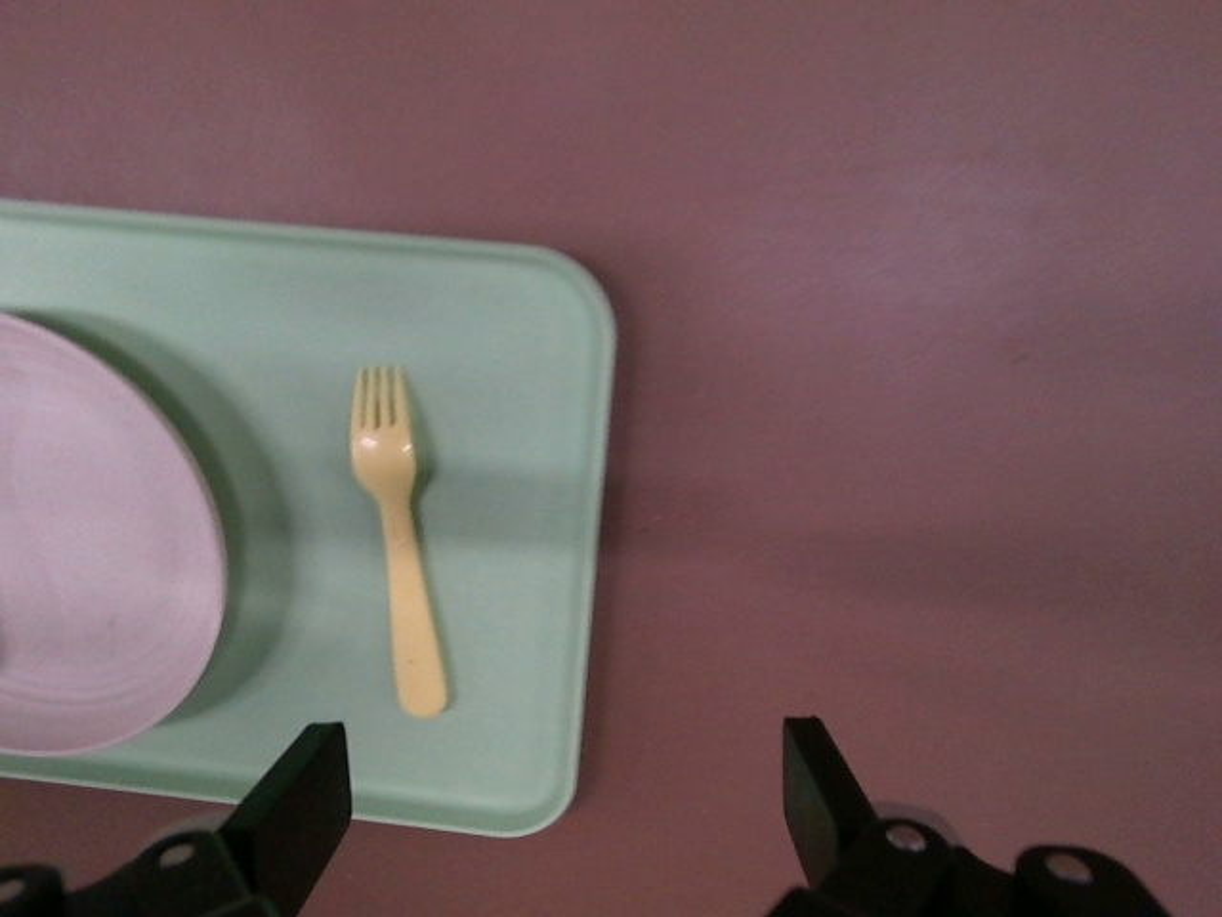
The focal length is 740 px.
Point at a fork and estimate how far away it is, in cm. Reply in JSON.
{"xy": [384, 453], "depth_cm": 30.5}
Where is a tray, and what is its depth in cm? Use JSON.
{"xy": [243, 325], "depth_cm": 29.8}
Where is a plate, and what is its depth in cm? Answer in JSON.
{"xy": [111, 549], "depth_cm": 32.6}
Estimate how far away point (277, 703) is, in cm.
34.3
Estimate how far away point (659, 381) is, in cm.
29.5
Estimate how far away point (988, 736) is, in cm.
32.6
